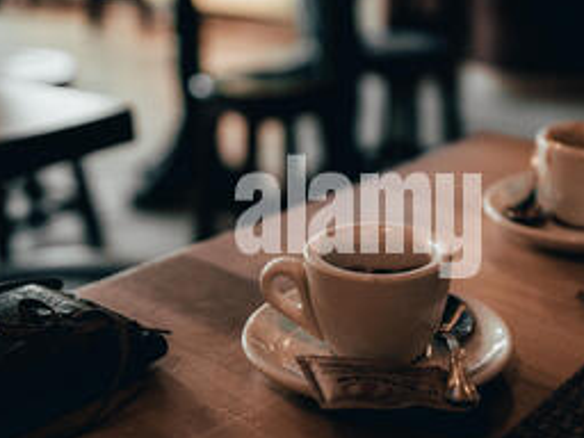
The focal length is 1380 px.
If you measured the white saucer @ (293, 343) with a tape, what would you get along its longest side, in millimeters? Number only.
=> 122
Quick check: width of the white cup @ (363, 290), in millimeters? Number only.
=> 59
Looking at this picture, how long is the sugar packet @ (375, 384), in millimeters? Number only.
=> 71
